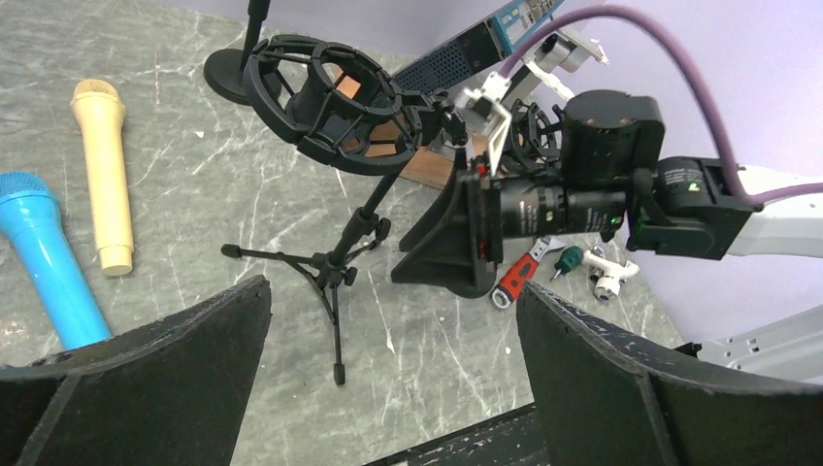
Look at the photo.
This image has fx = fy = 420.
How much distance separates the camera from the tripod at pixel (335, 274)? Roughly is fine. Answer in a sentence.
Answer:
Measured from the camera, the tripod at pixel (335, 274) is 0.45 metres away.
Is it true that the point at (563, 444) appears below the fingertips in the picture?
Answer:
Yes.
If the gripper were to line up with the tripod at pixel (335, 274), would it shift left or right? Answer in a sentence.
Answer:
Measured against the claw, the tripod at pixel (335, 274) lies left.
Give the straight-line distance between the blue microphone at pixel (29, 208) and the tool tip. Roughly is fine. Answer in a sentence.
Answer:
The separation between the fingertips and the blue microphone at pixel (29, 208) measures 0.40 metres.
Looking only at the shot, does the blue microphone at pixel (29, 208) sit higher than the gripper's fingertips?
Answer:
Yes.
